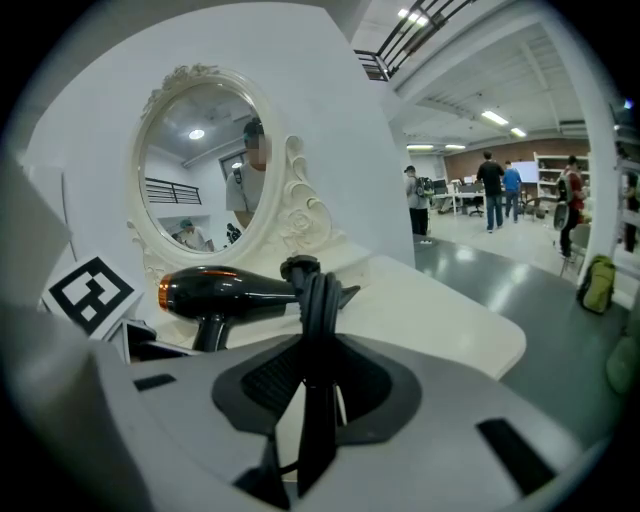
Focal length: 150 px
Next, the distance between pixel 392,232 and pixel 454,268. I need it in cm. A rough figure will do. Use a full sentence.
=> Going straight from pixel 392,232 to pixel 454,268 covers 166 cm.
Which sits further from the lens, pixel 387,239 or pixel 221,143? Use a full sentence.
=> Checking pixel 221,143 against pixel 387,239, the farther from the camera turns out to be pixel 221,143.
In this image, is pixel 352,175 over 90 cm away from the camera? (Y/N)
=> N.
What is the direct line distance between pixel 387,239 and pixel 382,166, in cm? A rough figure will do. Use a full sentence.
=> distance from pixel 387,239 to pixel 382,166 is roughly 25 cm
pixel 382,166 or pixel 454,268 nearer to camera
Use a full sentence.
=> Out of pixel 382,166 and pixel 454,268, closest to the camera is pixel 382,166.
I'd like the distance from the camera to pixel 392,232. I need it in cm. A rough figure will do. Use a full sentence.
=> The depth at pixel 392,232 is 49 cm.
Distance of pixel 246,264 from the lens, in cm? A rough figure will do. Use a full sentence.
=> The distance from the camera to pixel 246,264 is 40 cm.
